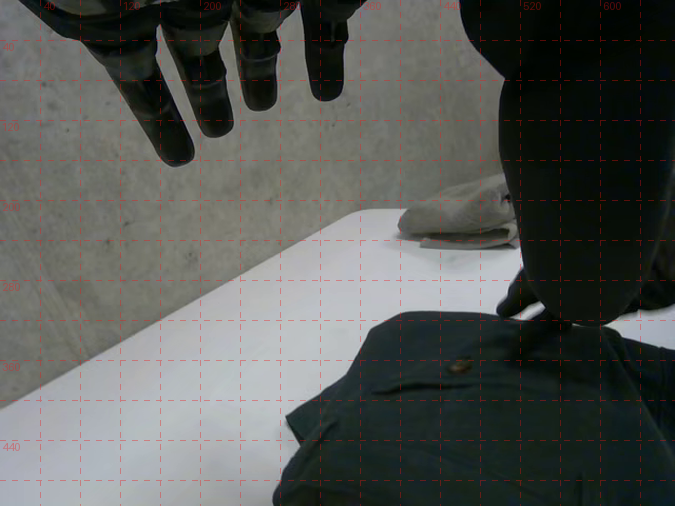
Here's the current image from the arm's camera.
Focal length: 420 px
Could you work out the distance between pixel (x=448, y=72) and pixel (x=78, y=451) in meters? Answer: Approx. 1.313 m
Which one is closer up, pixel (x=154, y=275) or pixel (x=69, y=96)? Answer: Pixel (x=69, y=96)
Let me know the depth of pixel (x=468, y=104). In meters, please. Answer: Approx. 1.397 m
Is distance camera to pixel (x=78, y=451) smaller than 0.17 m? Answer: No
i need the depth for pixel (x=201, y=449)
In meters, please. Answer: Approx. 0.368 m
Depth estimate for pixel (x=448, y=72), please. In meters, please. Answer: Approx. 1.285 m
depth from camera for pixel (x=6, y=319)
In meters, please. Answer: Approx. 0.548 m
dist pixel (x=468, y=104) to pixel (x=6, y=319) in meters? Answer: Approx. 1.365 m
